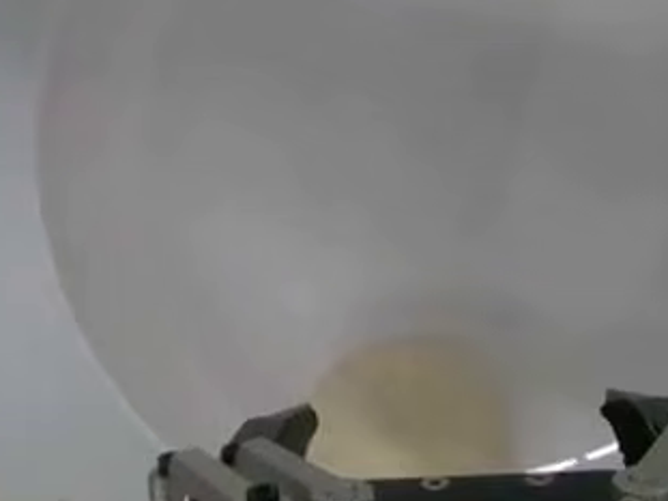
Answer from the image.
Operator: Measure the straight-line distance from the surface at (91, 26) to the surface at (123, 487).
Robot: 18.5 cm.
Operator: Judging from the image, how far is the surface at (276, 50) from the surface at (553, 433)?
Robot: 19.6 cm.
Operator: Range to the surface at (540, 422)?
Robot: 29.0 cm.
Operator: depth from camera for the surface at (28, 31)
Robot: 29.9 cm.
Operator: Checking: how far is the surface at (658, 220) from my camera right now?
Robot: 28.7 cm.
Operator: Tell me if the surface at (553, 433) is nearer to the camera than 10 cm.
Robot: No.
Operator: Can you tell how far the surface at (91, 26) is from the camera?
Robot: 29.1 cm.
